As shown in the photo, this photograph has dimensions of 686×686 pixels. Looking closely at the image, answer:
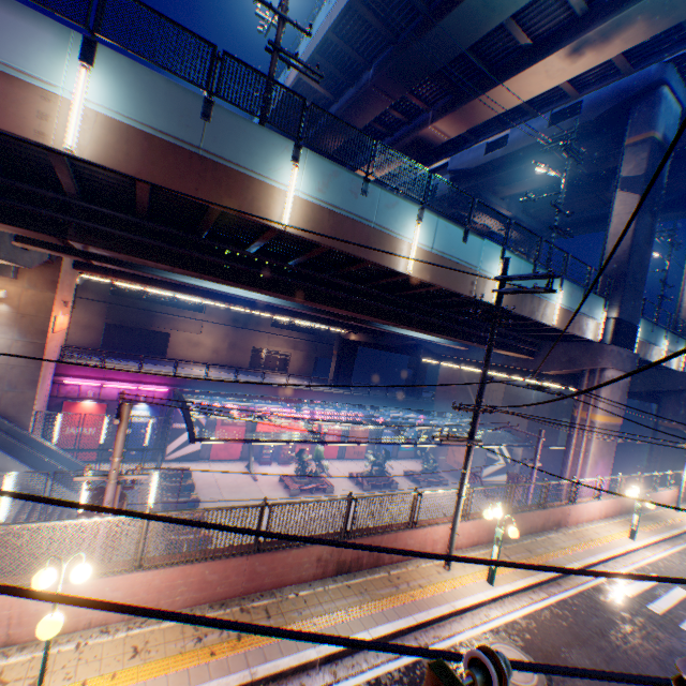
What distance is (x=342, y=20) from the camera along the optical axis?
2012 cm

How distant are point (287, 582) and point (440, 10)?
25287 millimetres

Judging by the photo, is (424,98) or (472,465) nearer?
(424,98)

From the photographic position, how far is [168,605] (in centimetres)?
731

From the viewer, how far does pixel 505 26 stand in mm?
17969

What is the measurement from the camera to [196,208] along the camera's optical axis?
10398 mm

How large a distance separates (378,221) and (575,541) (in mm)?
15462

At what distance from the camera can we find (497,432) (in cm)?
3331

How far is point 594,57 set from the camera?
17422mm

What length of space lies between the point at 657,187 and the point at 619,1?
10.5m

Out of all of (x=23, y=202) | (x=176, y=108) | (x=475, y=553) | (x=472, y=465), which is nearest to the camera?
(x=176, y=108)

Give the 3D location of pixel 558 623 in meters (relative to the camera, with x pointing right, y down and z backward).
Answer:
(6.08, 7.89, -9.66)

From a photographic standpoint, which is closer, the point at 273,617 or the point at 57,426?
the point at 273,617

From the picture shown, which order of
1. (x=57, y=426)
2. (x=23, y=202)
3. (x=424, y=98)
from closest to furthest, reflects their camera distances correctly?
(x=23, y=202) → (x=57, y=426) → (x=424, y=98)

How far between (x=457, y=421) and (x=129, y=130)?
37.4 m

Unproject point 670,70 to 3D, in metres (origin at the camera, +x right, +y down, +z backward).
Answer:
(19.08, -15.89, -19.98)

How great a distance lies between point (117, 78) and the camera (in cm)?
784

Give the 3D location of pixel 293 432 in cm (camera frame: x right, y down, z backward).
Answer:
(-488, 877, -3359)

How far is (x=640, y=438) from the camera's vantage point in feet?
212

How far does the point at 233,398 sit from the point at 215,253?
16.2m

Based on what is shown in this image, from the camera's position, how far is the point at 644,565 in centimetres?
1405

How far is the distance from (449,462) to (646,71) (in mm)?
35415
